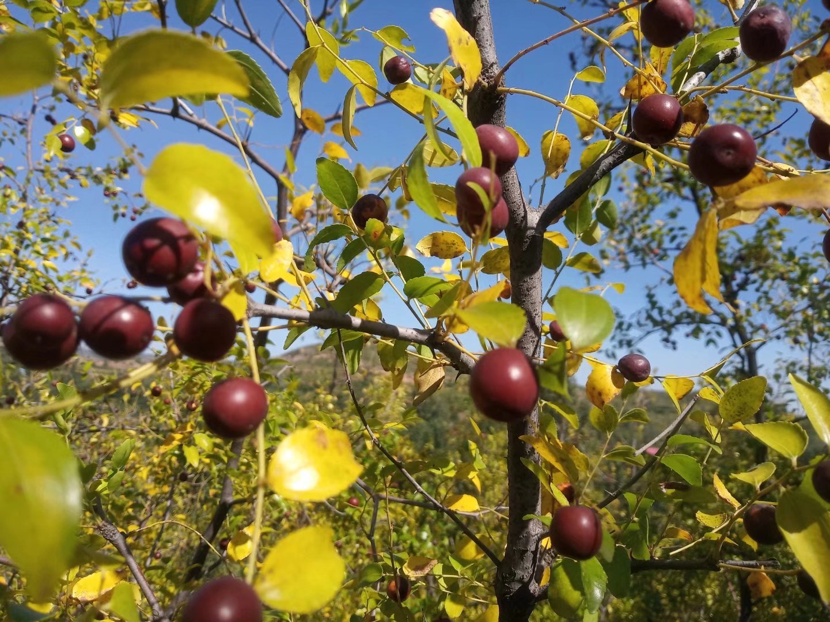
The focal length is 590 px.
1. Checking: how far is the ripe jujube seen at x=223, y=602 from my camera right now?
13.7 cm.
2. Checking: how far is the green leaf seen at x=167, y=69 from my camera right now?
13.0 cm.
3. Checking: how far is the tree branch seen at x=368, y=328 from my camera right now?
23.1 cm.
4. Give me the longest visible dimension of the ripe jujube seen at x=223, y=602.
1.8 cm.
